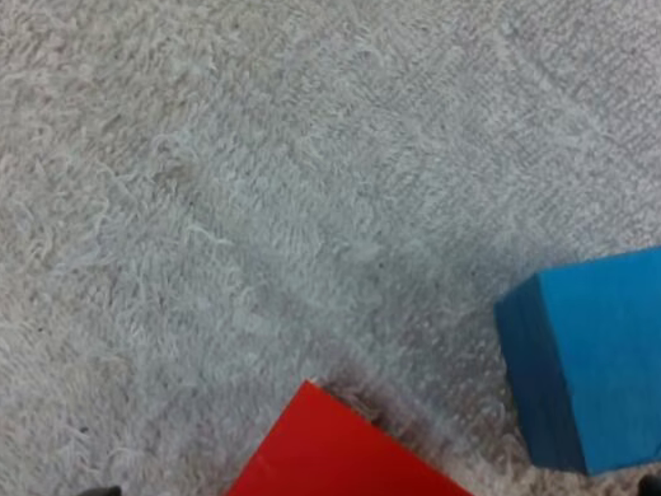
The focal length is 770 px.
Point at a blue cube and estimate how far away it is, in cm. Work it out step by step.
Pixel: (619, 344)
Edges: (610, 257), (653, 460)
Size in the image = √((653 - 610)² + (460 - 257)²) = 208 px
Real size ≈ 3.7 cm
Depth = focal length × real size / size in the image = 770 × 3.7 / 208 = 13.7 cm
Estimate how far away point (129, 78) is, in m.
0.193
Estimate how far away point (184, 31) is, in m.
0.196
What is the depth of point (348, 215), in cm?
19.2
